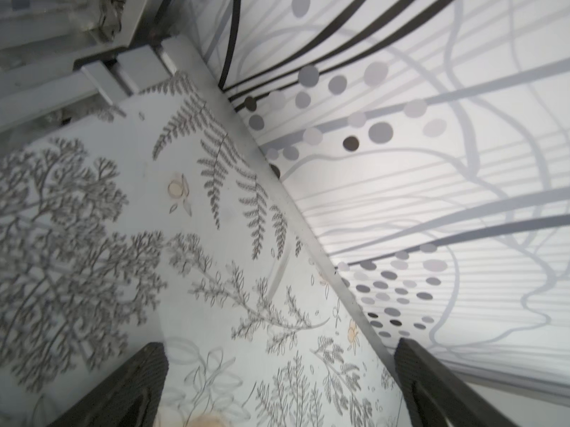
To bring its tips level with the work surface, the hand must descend 1.6 inches.
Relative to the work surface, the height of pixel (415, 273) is 2.2 inches.
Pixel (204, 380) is 0.0 inches above the work surface.
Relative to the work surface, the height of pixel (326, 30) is 2.5 inches.
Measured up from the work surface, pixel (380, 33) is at 3.5 inches.
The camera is 4.4 inches above the work surface.
